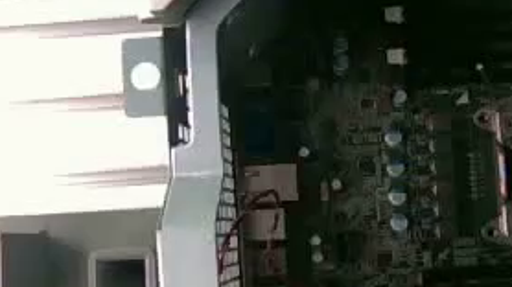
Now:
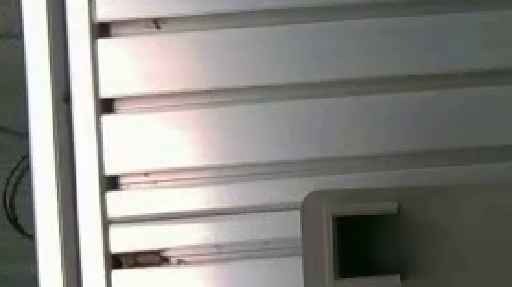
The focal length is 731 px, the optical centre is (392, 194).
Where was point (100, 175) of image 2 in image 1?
out of view
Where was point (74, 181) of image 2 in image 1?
out of view
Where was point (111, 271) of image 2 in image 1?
out of view
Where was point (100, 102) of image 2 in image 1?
out of view
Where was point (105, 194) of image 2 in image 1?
out of view
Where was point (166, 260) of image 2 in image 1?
out of view
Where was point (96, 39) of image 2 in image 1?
out of view
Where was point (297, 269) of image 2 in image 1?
out of view
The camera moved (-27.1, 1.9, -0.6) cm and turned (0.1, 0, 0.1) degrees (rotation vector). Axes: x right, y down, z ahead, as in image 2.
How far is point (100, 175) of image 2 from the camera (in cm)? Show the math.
Same point in image 1: out of view, so can't triangulate
Estimated depth ≈ 36.8 cm
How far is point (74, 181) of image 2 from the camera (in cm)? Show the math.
Same point in image 1: out of view, so can't triangulate
Estimated depth ≈ 37.1 cm
